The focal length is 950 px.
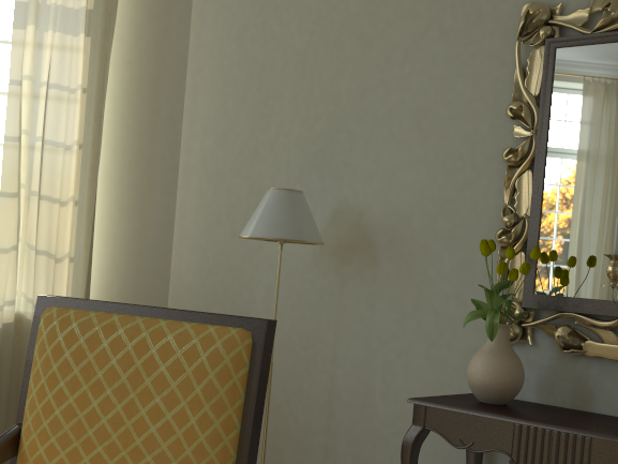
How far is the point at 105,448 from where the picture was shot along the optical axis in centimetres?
217

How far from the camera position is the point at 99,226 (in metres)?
5.15

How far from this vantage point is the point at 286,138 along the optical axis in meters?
4.68

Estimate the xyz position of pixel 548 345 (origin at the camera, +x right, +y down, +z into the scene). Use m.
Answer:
(0.93, 0.44, 3.66)

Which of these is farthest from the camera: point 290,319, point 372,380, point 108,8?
point 108,8

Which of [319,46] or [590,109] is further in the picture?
[319,46]

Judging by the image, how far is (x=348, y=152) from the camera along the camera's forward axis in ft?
14.5

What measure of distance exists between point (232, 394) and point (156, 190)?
323cm

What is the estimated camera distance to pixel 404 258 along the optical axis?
415cm

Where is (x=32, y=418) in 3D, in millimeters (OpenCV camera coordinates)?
(-668, 450, 2276)

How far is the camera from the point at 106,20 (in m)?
5.06

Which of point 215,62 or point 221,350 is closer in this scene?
point 221,350

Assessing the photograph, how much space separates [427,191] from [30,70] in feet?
7.54

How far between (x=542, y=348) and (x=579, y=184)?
0.65 meters

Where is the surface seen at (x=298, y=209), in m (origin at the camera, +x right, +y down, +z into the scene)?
(-0.05, -0.10, 4.12)

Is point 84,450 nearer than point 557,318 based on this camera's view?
Yes

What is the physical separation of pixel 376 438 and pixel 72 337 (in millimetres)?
2182

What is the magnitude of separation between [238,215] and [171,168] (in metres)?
0.57

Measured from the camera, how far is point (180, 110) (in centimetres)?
520

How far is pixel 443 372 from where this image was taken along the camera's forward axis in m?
3.96

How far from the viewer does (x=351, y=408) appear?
4265mm

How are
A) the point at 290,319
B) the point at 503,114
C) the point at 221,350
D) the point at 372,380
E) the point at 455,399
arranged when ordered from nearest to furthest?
the point at 221,350 < the point at 455,399 < the point at 503,114 < the point at 372,380 < the point at 290,319

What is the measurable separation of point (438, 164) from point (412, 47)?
548 mm
